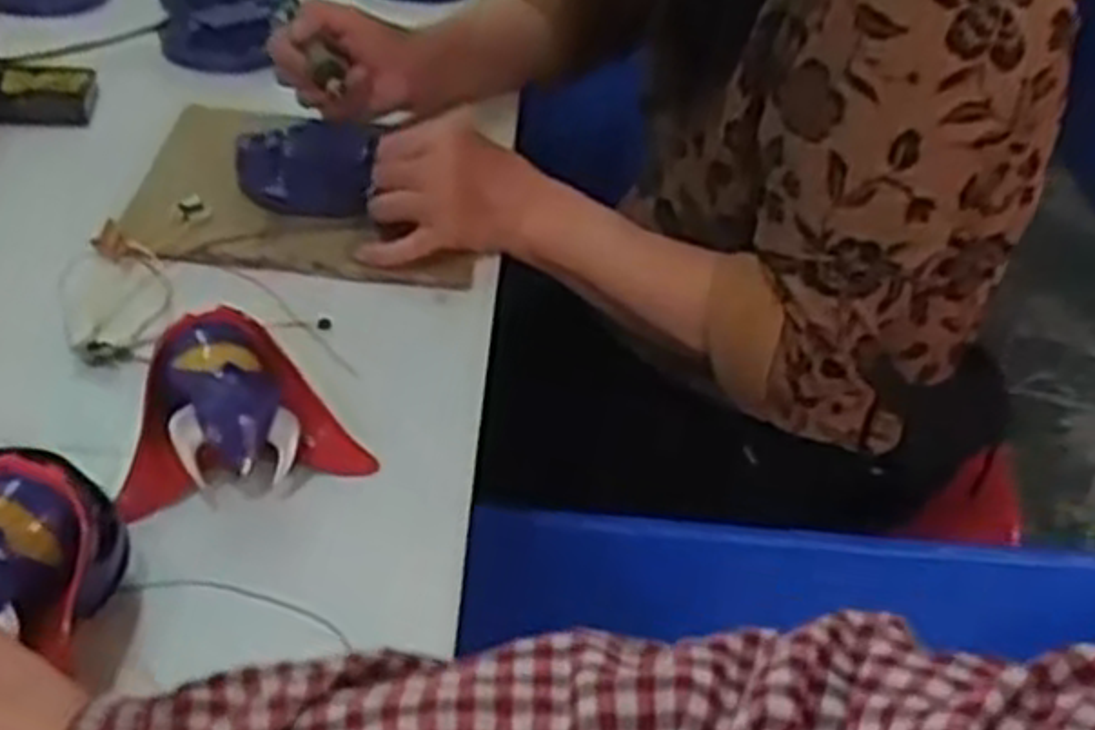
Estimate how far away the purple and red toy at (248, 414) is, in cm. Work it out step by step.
Edge pixels: (128, 468), (379, 468)
Actual span ≈ 12.5 cm
Span in pixels = 379 - 128 = 251 px
Focal length ≈ 1250 px
Distance = focal length × actual span / span in pixels = 1250 × 12.5 / 251 = 62.3 cm
